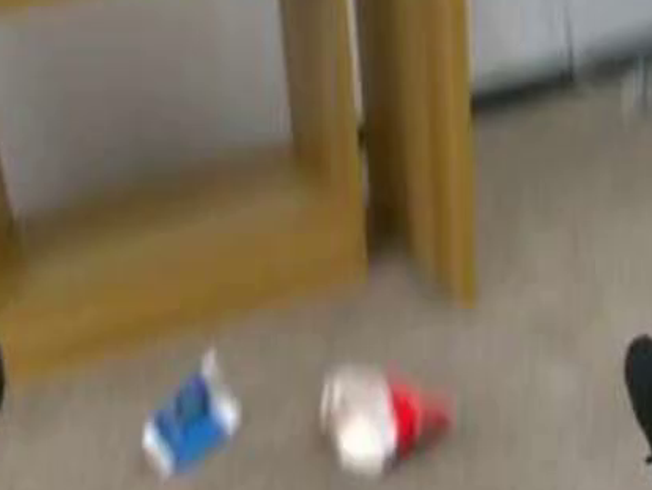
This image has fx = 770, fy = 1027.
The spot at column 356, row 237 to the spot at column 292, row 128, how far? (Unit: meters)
roughly 0.478 m

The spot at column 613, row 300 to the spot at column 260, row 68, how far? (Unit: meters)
roughly 0.803 m

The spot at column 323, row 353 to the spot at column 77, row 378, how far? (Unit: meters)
roughly 0.362 m

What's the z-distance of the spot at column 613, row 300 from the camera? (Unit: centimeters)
roughly 105.5 cm

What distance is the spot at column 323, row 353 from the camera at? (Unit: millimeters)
roughly 1039 mm

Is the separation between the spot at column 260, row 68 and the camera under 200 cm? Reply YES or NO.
YES

